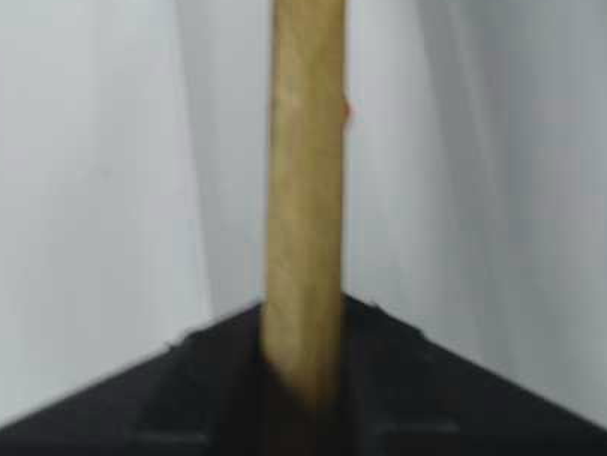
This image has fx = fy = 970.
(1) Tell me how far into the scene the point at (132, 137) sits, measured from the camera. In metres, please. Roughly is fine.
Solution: The estimated depth of the point at (132, 137) from the camera is 0.22 m.
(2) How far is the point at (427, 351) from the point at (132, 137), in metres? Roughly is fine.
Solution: Going straight from the point at (427, 351) to the point at (132, 137) covers 0.12 m.
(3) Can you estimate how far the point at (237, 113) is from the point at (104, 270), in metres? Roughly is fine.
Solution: distance from the point at (104, 270) to the point at (237, 113) is roughly 0.04 m
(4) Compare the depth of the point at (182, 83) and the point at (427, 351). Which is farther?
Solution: Depth comparison of the point at (182, 83) and the point at (427, 351): the farther is the point at (182, 83).
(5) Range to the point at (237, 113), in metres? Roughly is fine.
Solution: The photo places the point at (237, 113) at a depth of 0.21 m.
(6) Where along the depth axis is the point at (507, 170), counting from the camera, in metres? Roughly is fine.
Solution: Seen from the camera, the point at (507, 170) lies at a depth of 0.23 m.
